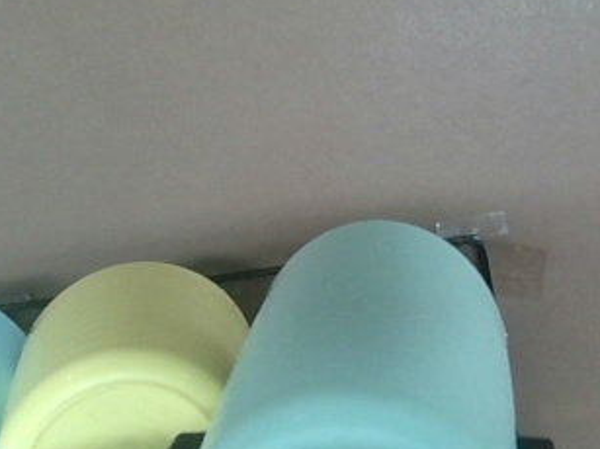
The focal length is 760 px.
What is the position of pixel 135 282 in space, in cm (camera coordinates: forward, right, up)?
(21.9, -4.4, -1.6)

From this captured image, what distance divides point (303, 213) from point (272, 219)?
0.55 inches

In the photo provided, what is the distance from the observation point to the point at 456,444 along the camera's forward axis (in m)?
0.120

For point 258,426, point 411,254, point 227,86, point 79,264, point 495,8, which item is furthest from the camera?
point 79,264

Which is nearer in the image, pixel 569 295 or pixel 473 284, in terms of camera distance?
pixel 473 284

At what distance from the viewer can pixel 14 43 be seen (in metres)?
0.342

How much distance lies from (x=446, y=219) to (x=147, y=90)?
0.140 meters

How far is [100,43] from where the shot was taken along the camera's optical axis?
33.6 centimetres

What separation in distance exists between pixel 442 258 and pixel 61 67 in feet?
0.712

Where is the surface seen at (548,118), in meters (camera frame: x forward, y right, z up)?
(0.308, 0.105, 0.045)

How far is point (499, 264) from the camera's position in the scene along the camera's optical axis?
12.65 inches

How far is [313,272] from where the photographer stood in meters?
0.187

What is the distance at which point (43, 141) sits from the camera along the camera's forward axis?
0.346m

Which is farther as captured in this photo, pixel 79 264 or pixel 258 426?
pixel 79 264

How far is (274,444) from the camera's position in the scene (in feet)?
0.404

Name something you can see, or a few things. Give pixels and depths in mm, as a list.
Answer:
- mint-green cup (356, 410): 123 mm
- yellow cup (112, 410): 197 mm

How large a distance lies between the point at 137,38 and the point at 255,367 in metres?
0.220

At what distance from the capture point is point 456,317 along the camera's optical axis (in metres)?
0.165
